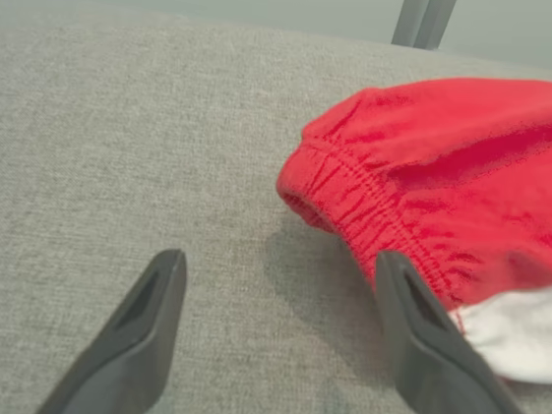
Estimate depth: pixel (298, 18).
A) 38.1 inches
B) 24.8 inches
B)
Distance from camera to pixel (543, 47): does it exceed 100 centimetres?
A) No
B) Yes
A)
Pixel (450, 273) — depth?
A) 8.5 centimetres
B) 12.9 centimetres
B)
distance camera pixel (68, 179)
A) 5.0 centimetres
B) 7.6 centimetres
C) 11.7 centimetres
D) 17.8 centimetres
D)
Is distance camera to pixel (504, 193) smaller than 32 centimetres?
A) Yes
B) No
A)
